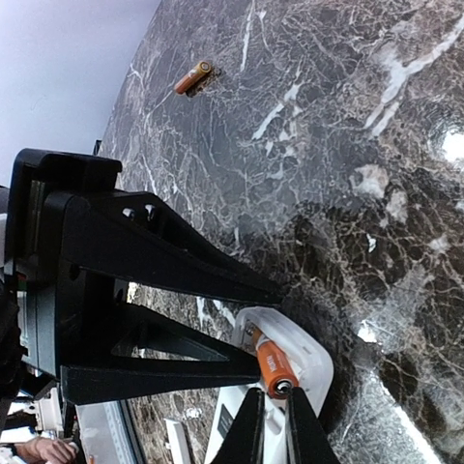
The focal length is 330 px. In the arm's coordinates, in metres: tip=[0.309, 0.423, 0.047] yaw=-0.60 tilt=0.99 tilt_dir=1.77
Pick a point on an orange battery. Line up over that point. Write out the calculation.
Orange battery: at (203, 68)
Spot straight below the gripper: (322, 386)
Gap right in the image ≈ -0.104 m
Gap up in the image ≈ 0.192 m
Image right, in the arm's axes = (cos(yaw), sin(yaw)) = (cos(-0.60), sin(-0.60)) = (0.825, -0.565)
Image up, in the arm's axes = (-sin(yaw), cos(yaw)) = (0.565, 0.825)
Move = gap right × image right + gap up × image up = -0.104 × (0.825, -0.565) + 0.192 × (0.565, 0.825) = (0.023, 0.217) m
Goal = tip + move = (0.309, 0.423) + (0.023, 0.217) = (0.332, 0.640) m
Distance to move = √(0.023² + 0.217²) = 0.218 m
Lined up to begin with (within 0.02 m)? 0.218 ≥ 0.02, so no
